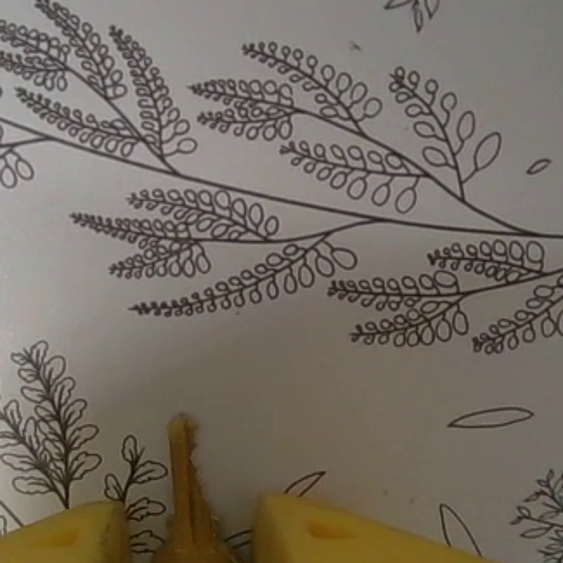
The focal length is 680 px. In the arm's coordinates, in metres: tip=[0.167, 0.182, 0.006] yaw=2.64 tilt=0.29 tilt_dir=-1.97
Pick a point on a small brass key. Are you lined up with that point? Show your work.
Small brass key: at (186, 527)
Where the gripper would land: (193, 531)
Gap right in the image ≈ -0.001 m
Gap up in the image ≈ 0.002 m
Image right, in the arm's axes = (cos(yaw), sin(yaw)) = (cos(2.64), sin(2.64)) = (-0.877, 0.481)
Image up, in the arm's axes = (-sin(yaw), cos(yaw)) = (-0.481, -0.877)
Move = gap right × image right + gap up × image up = -0.001 × (-0.877, 0.481) + 0.002 × (-0.481, -0.877) = (0.000, -0.002) m
Target = tip + move = (0.167, 0.182) + (0.000, -0.002) = (0.167, 0.180) m
Distance to move = √(0.000² + (-0.002)²) = 0.002 m
Lined up (within 0.02 m)? 0.002 < 0.02, so yes
